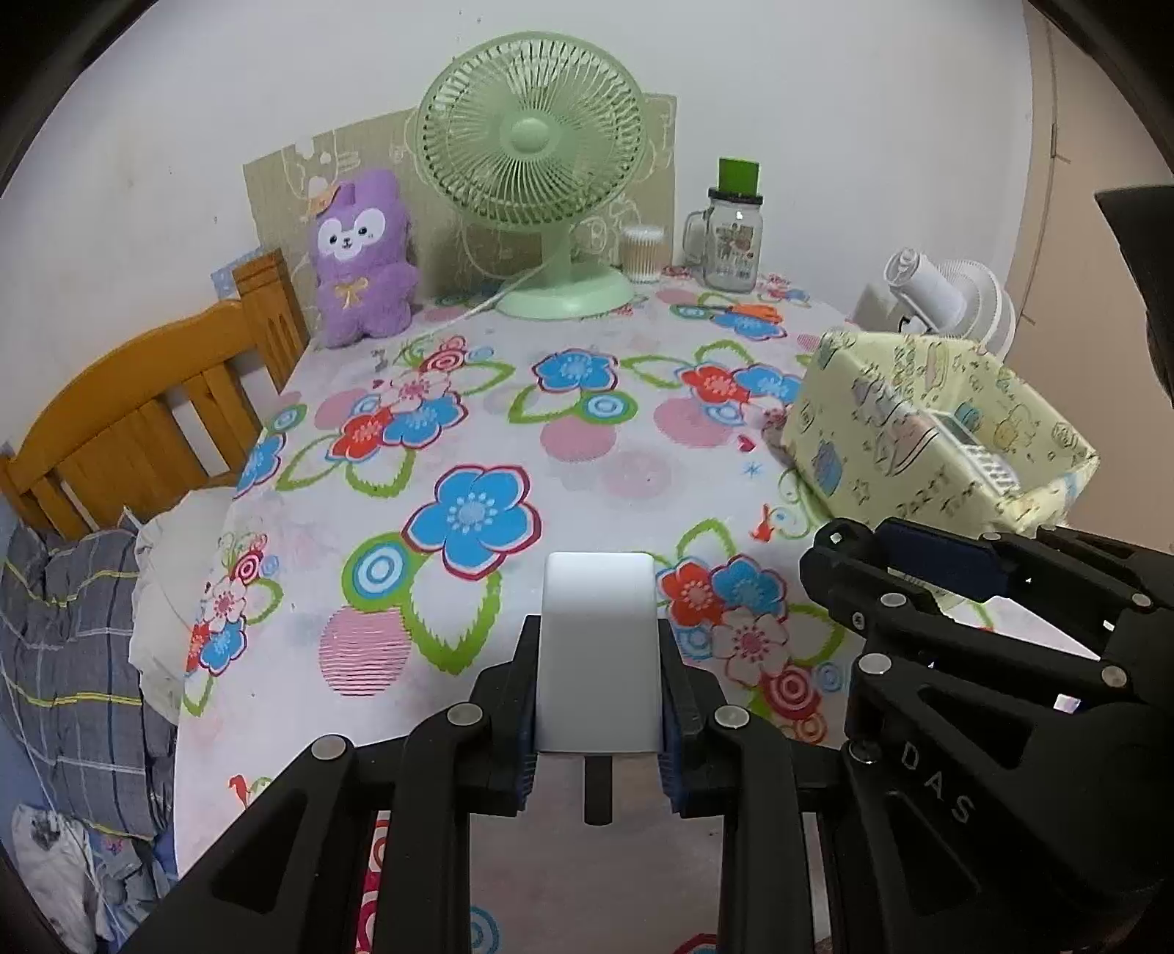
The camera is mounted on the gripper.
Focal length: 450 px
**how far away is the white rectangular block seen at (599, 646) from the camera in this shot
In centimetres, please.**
9.1 centimetres.

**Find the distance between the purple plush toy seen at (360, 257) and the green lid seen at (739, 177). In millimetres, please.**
461 millimetres.

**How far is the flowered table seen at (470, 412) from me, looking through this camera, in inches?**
13.7 inches.

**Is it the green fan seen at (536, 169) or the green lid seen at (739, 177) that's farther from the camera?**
The green lid.

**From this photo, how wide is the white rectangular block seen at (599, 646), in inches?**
1.0 inches.

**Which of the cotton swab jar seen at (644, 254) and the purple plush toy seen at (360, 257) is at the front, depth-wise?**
The purple plush toy.

